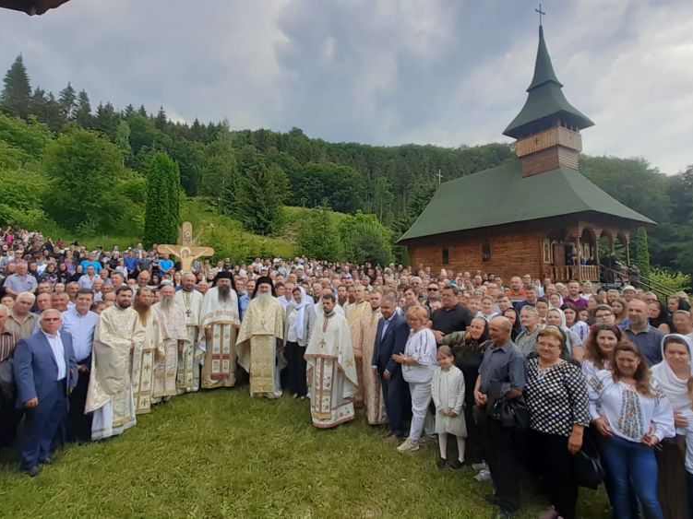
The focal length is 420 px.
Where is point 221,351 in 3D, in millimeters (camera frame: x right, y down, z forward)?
(-2202, 1616, 7387)

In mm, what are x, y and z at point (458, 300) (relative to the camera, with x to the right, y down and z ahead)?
(1455, 541, 5542)

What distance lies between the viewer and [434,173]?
243 feet

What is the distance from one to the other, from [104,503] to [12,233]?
20697 mm

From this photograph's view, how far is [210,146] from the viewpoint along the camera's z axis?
6032 centimetres

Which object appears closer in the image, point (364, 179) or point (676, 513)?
point (676, 513)

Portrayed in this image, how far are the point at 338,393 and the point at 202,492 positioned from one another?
2.30 meters

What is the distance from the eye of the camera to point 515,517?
12.2 ft

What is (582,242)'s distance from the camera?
22831 mm

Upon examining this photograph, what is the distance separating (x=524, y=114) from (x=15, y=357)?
27654 millimetres

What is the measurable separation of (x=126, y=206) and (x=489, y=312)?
94.5 ft

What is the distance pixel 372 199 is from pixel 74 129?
50299 millimetres

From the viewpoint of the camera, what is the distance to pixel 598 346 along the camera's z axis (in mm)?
3633

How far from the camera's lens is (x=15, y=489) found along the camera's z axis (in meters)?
4.04

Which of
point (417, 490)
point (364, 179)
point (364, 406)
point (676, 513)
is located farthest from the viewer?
point (364, 179)

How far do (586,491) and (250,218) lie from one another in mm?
33978

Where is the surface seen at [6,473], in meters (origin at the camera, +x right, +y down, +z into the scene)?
(-3.47, 2.19, 4.28)

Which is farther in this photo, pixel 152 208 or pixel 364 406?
pixel 152 208

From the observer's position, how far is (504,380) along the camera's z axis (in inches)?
148

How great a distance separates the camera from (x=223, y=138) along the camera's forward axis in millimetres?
65577

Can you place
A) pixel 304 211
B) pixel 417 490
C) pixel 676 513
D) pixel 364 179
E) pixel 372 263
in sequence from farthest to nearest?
pixel 364 179 > pixel 304 211 > pixel 372 263 > pixel 417 490 > pixel 676 513

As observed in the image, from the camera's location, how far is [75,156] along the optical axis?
86.4 ft

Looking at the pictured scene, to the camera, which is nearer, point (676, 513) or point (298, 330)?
point (676, 513)
